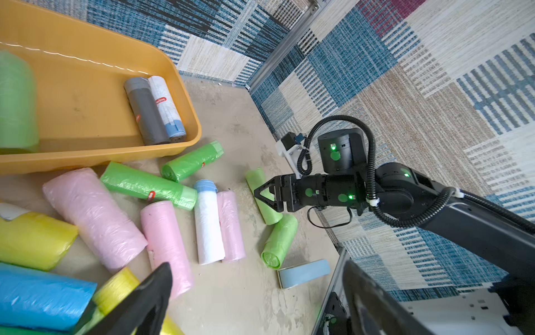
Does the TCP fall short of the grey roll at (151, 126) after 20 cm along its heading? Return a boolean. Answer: True
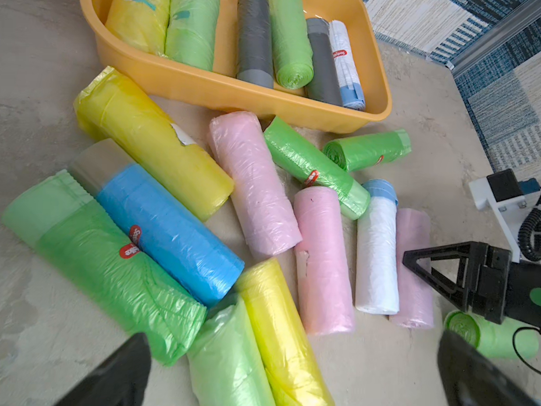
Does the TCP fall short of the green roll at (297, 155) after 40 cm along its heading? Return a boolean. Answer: False
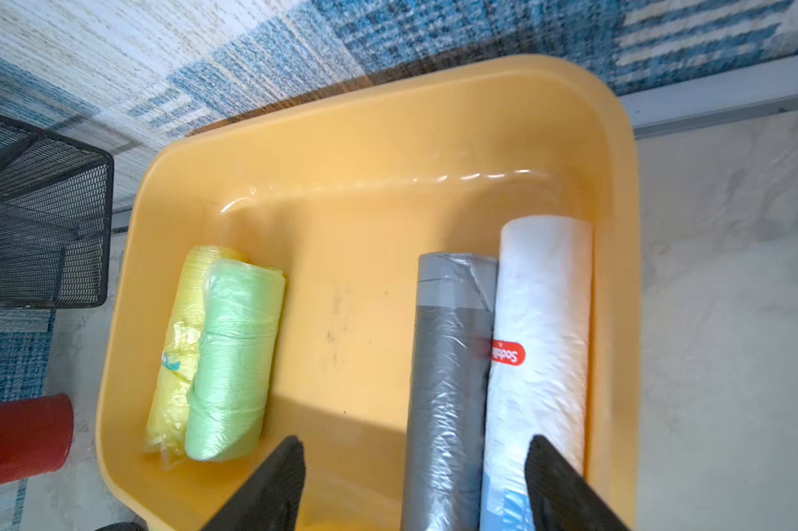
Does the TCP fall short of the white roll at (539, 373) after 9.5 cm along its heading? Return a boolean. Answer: False
